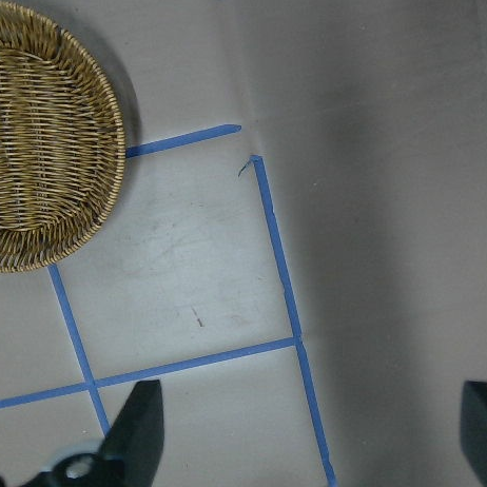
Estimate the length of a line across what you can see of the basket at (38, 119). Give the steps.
Actual size ~ 24.1 cm
Edges: (23, 6), (23, 270)
Apparent size = 270 - 6 = 264 px
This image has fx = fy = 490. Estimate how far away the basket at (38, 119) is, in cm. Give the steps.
Depth = focal length * actual size / apparent size = 490 * 24.1 / 264 = 44.7 cm
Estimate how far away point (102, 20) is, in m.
0.46
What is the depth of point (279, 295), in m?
0.52
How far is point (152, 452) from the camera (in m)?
0.14
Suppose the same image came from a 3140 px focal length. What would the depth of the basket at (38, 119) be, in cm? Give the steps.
Depth = focal length * actual size / apparent size = 3140 * 24.1 / 264 = 286.6 cm
